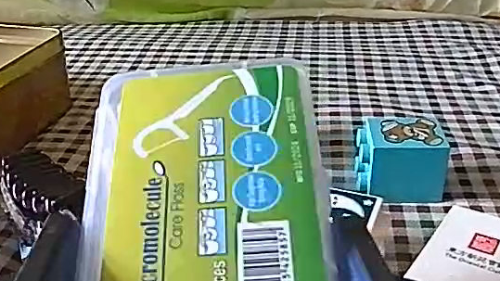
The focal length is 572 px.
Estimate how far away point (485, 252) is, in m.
0.181
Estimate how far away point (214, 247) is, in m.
0.104
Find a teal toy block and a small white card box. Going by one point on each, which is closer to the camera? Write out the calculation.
Teal toy block: at (404, 161), depth ~ 24.9 cm
Small white card box: at (477, 271), depth ~ 17.3 cm
Depths: 17.3 < 24.9
Closer: small white card box
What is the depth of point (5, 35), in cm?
39.6
